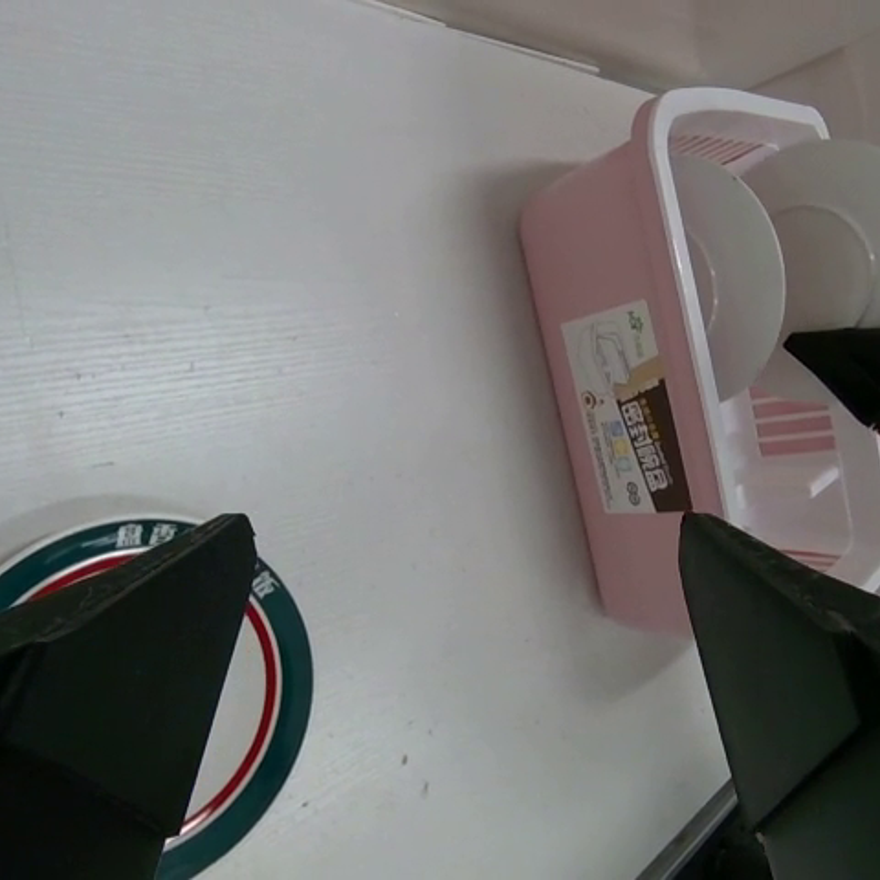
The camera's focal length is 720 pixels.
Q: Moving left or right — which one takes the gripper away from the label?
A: left
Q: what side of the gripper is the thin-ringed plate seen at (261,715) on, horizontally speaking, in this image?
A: left
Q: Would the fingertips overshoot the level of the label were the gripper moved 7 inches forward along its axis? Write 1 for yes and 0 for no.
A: 0
